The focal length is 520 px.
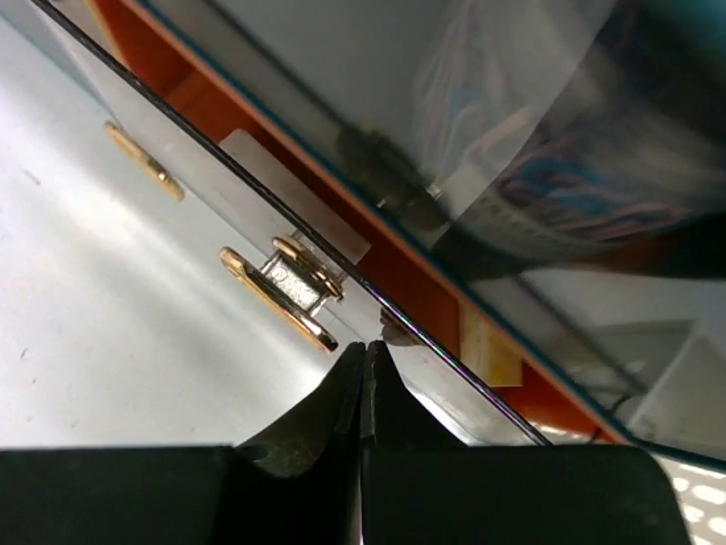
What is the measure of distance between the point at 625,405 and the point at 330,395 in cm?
6.0

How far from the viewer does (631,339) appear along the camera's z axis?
0.283ft

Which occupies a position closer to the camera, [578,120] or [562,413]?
[578,120]

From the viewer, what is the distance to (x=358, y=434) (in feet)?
0.272

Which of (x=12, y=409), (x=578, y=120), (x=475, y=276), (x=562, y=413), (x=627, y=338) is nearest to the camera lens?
(x=578, y=120)

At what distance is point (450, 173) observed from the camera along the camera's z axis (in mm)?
90

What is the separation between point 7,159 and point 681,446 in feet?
0.945

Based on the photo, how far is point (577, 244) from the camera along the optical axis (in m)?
0.082

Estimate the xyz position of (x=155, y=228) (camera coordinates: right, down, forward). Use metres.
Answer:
(-0.100, -0.021, 0.255)

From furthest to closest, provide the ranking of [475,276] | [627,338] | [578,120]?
[475,276] > [627,338] > [578,120]

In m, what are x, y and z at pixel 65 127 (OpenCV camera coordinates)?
(-0.143, -0.070, 0.257)

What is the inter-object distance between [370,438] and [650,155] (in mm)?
54

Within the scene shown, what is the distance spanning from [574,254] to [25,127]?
266 millimetres

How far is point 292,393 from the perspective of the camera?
253 mm

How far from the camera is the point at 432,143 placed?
0.087 m

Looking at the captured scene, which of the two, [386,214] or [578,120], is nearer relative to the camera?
[578,120]

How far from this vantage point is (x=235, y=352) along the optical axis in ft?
0.826

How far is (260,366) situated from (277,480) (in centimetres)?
21.6

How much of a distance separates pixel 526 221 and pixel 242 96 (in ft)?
0.200

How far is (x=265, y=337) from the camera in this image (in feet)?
0.837

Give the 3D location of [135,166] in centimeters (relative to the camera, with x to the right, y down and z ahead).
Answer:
(-11.0, -5.1, 25.8)

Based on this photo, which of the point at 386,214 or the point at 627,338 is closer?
the point at 627,338

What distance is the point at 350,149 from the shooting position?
0.103 metres
